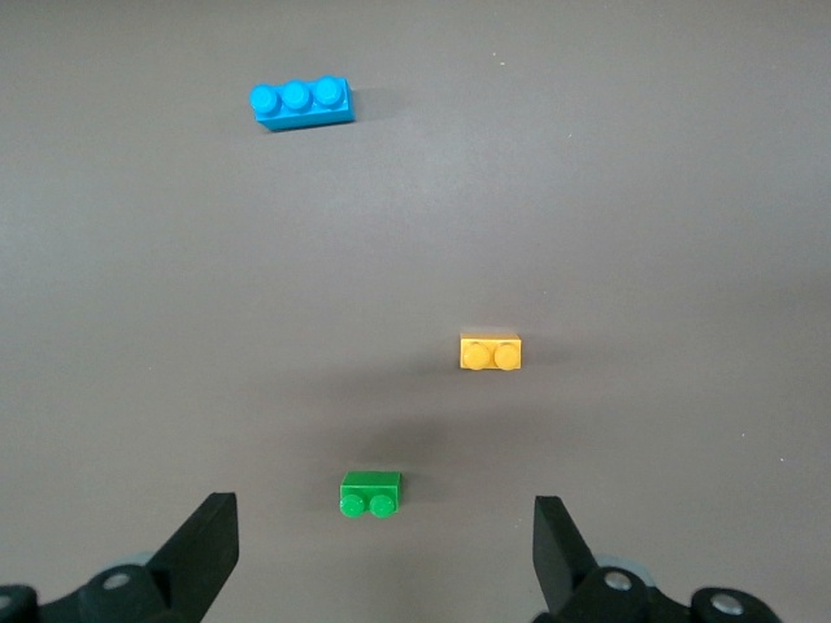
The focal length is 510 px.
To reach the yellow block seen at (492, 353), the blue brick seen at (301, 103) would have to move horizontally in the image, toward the right.
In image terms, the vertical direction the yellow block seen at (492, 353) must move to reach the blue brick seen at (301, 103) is up.
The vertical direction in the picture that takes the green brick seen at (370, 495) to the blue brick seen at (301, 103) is up.
